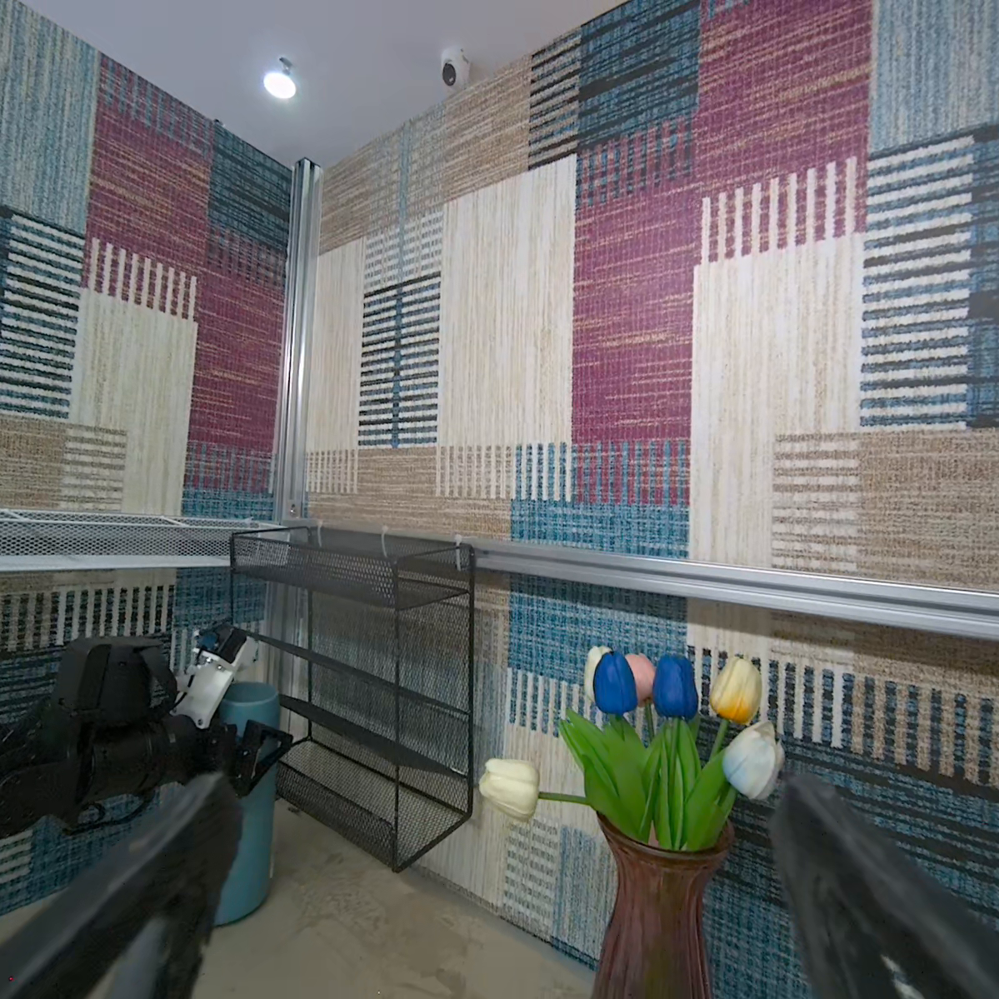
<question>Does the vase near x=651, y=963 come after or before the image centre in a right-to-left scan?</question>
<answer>before</answer>
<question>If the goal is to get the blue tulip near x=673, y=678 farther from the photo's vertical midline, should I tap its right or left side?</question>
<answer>left</answer>
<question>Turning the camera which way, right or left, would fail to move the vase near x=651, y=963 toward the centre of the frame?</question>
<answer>left</answer>
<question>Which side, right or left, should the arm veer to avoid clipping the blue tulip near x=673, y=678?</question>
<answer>left</answer>
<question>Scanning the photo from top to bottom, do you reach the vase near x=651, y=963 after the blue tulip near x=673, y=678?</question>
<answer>yes</answer>
